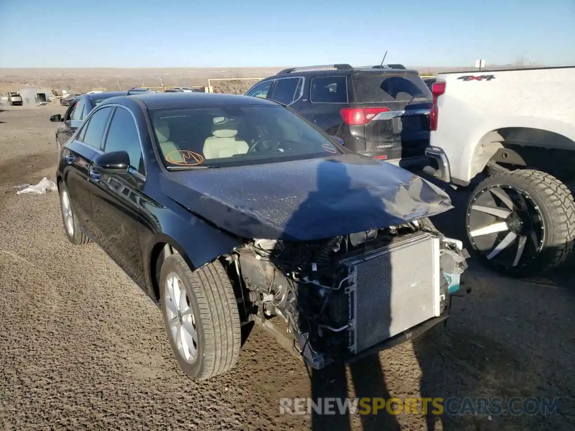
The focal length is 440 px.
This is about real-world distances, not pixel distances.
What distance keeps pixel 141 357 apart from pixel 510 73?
156 inches

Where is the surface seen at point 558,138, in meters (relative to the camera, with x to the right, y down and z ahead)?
(2.45, -0.70, 3.98)

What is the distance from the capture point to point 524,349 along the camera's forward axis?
308 centimetres

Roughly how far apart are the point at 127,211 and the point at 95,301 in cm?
116

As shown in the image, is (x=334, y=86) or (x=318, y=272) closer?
(x=318, y=272)

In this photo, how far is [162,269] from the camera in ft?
9.44

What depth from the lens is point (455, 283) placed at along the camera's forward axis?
301 centimetres

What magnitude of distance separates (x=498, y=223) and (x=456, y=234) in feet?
3.14

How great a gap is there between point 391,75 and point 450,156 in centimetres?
231

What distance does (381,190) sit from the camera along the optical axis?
2.76 metres

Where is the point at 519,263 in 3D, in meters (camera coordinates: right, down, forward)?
(2.09, 0.43, 3.96)

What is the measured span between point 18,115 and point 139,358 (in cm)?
2919

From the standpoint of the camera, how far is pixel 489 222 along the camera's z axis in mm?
4316

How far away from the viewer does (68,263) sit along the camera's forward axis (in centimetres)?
481

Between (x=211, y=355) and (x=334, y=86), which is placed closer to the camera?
(x=211, y=355)

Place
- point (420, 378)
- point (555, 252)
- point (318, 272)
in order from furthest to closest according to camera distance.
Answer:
point (555, 252) → point (420, 378) → point (318, 272)

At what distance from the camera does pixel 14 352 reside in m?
3.20

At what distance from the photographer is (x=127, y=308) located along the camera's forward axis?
384 centimetres

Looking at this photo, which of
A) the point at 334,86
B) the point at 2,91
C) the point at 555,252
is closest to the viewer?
the point at 555,252

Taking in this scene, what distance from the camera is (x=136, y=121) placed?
11.4ft

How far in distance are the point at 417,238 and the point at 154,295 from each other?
1.87m

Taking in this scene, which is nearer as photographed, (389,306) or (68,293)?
(389,306)

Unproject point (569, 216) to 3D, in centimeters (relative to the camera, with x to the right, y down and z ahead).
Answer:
(238, 1, 370)
